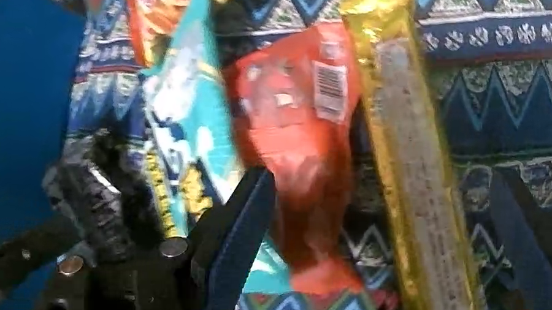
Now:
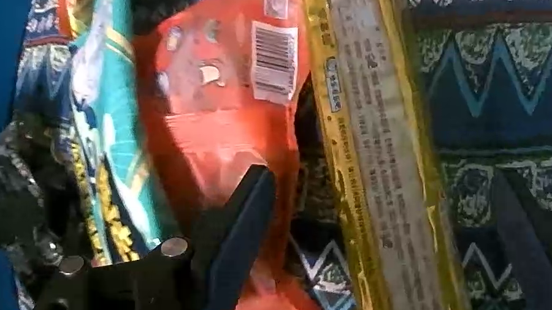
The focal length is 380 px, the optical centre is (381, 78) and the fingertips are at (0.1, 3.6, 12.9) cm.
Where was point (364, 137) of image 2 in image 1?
[403, 142]
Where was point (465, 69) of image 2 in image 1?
[469, 96]
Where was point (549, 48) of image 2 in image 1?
[530, 79]
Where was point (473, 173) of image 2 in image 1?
[477, 171]
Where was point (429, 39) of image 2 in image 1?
[444, 74]
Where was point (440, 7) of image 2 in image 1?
[451, 51]
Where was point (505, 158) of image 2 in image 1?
[500, 160]
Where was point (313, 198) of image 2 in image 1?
[357, 194]
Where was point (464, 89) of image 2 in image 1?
[469, 110]
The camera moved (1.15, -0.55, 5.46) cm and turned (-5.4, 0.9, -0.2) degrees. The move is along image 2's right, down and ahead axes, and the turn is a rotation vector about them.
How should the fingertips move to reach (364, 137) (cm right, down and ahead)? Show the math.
Match in image 1: (403, 142)
Lens distortion: small
With the camera's turn undone = (403, 142) rotated by (5.4, -0.9, 0.2) degrees = (397, 106)
Disparity in x = 397 − 364 = 33 px
Pixels from centre = 397 − 381 = 16 px
Depth = (focal length × move right − pixels from centre × move ahead) ÷ disparity = (380 × 1.15 − 16 × 5.46) ÷ 33 = (437 − 87.36) ÷ 33 = 349.64 ÷ 33 = 10.6 cm
Right of the camera = (x − centre x) × depth ÷ focal length = (364 − 381) × 10.6 ÷ 380 = -0.5 cm
Down from the camera = (y − centre y) × depth ÷ focal length = (137 − 78) × 10.6 ÷ 380 = 1.6 cm
From the fingertips = (right, down, depth) − fingertips = (-0.5, 1.6, 10.6) − (0.1, 3.6, 12.9) = (-0.6, -2.0, -2.3) cm
Would closing now pinch that exact spot? no
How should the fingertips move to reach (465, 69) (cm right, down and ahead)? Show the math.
Match in image 1: (469, 96)
Lens distortion: small
With the camera's turn undone = (469, 96) rotated by (5.4, -0.9, 0.2) degrees = (463, 60)
Disparity in y = 60 − 69 = -9 px, too small to triangulate
Estimated depth ≈ 14.3 cm
Right of the camera = (x − centre x) × depth ÷ focal length = (465 − 381) × 14.3 ÷ 380 = 3.2 cm
Down from the camera = (y − centre y) × depth ÷ focal length = (69 − 78) × 14.3 ÷ 380 = -0.3 cm
From the fingertips = (right, down, depth) − fingertips = (3.2, -0.3, 14.3) − (0.1, 3.6, 12.9) = (3.1, -3.9, 1.4) cm
Would closing now pinch that exact spot? no
